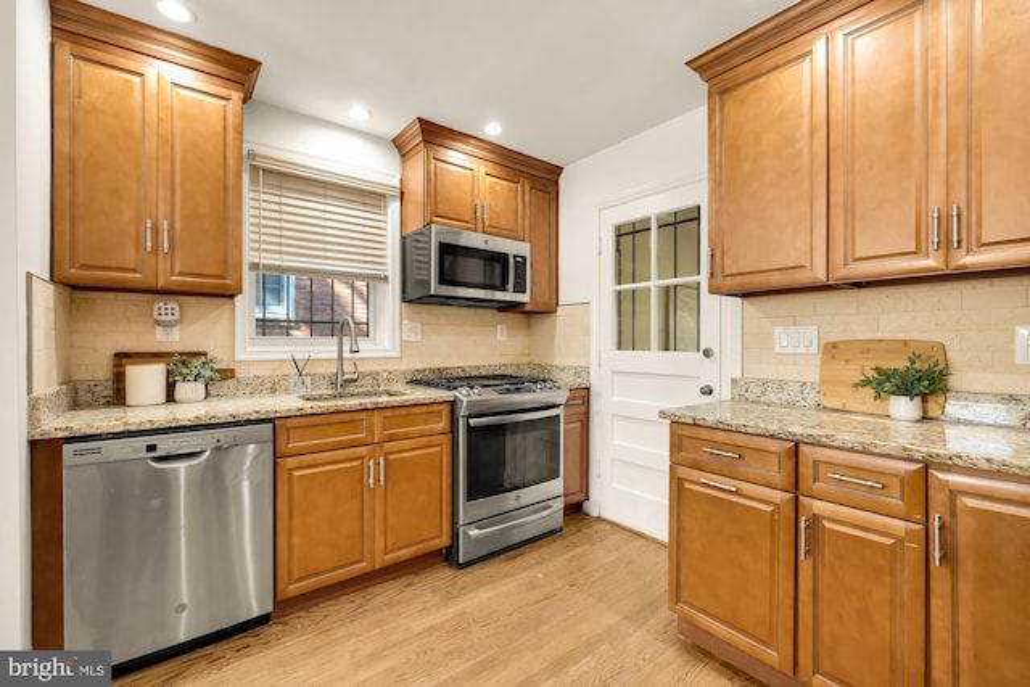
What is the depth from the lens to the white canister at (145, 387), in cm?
209.0
